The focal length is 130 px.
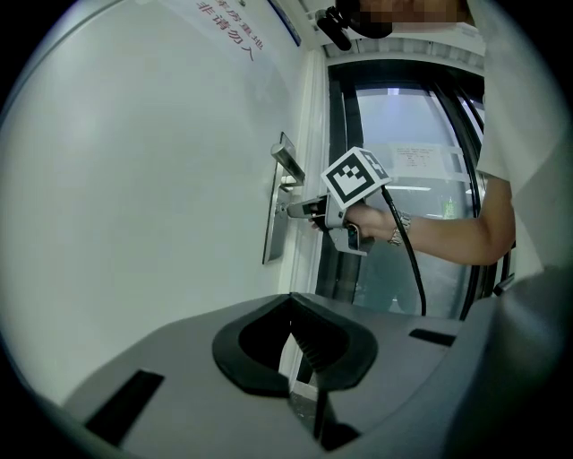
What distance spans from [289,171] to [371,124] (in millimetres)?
891

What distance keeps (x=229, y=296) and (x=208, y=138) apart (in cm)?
25.5

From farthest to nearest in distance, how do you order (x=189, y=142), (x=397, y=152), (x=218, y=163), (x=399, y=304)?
(x=397, y=152) > (x=399, y=304) > (x=218, y=163) > (x=189, y=142)

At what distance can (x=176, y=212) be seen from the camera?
136 mm

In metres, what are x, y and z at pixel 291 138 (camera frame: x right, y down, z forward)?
(0.012, -0.259, 0.347)

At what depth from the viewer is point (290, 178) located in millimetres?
308

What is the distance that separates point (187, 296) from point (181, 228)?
0.093m

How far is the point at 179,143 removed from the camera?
12.3cm

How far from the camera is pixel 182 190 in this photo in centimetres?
13.8

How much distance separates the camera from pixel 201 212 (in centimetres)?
16.6

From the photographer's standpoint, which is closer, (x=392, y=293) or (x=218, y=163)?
(x=218, y=163)

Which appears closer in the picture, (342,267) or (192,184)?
(192,184)

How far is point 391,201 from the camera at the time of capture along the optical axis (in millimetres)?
168

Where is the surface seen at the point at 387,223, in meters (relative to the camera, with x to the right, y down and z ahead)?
(0.159, -0.008, 0.187)

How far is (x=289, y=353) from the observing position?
38.2 cm

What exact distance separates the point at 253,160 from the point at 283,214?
0.142 m

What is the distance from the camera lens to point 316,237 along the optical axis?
435 millimetres
